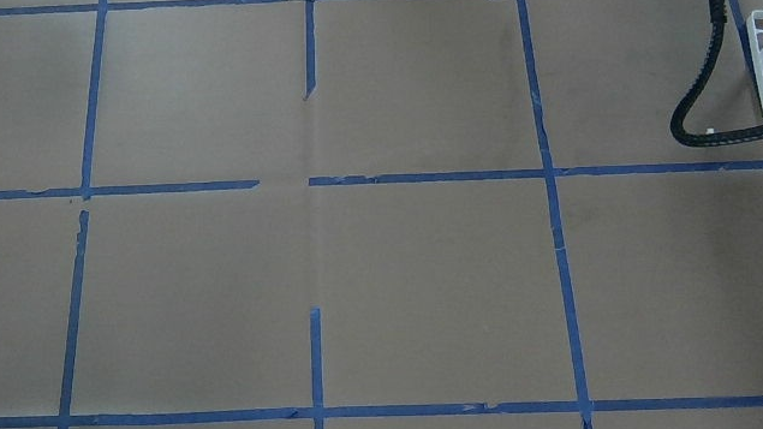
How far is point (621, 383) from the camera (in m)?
0.780
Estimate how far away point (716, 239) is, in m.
0.833
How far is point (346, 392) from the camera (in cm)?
79.2
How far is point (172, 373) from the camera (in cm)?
80.7
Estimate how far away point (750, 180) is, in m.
0.860
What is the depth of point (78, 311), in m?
0.838
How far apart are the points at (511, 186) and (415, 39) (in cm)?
20.6
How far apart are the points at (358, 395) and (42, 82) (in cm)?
49.8
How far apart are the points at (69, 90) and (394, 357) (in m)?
0.466
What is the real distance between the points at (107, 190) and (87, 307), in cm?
13.0
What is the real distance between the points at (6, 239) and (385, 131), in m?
0.415
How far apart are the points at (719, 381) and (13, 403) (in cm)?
66.2
